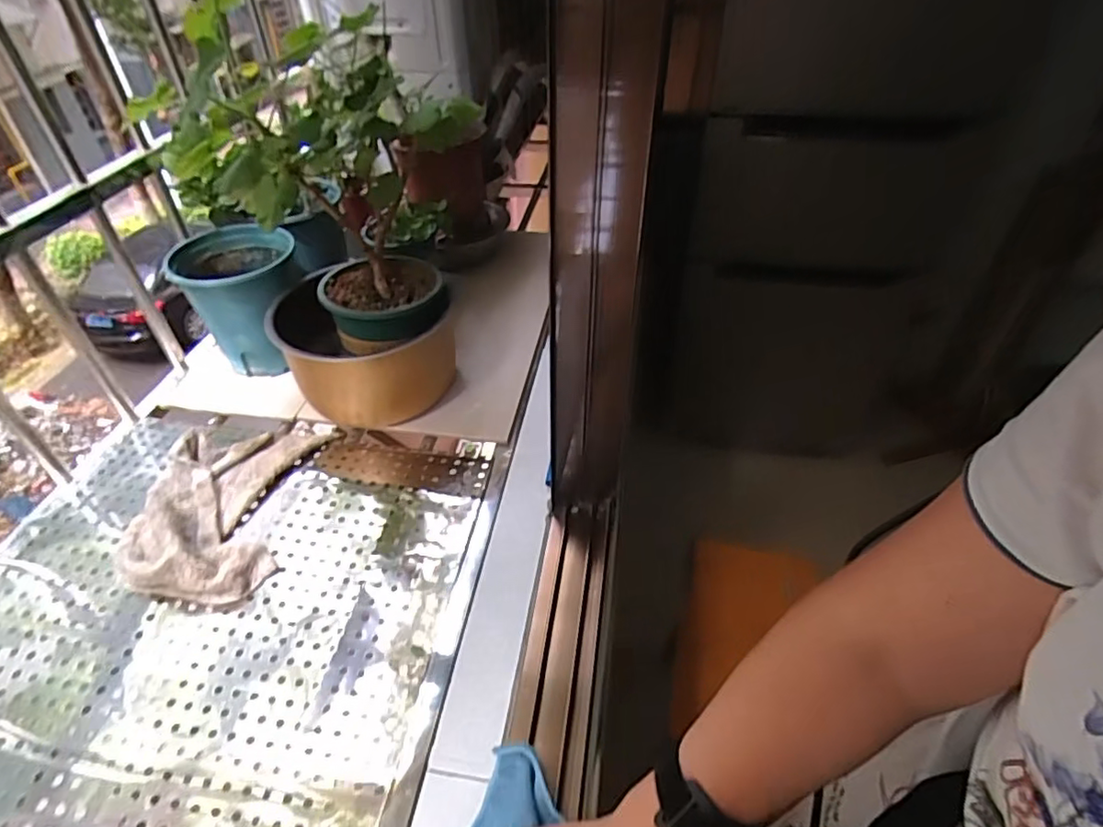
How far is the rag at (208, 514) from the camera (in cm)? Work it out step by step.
Opposite edges: (295, 429), (209, 607)
True span ≈ 22.9 cm
Apparent span = √((295 − 209)² + (607 − 429)²) = 198 px
Focal length ≈ 580 px
Distance from the camera = focal length × true span ÷ apparent span = 580 × 22.9 ÷ 198 = 67.1 cm
